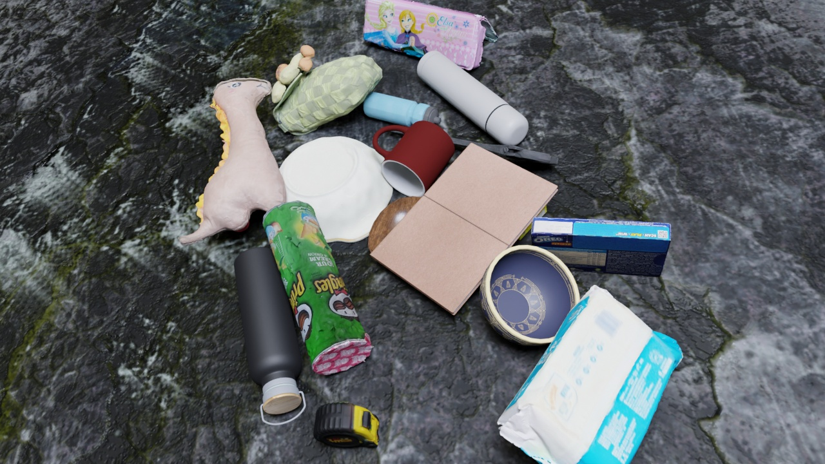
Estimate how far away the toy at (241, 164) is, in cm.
85.0
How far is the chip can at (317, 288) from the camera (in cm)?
72.9
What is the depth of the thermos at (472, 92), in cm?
90.2
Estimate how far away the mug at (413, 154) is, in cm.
83.2
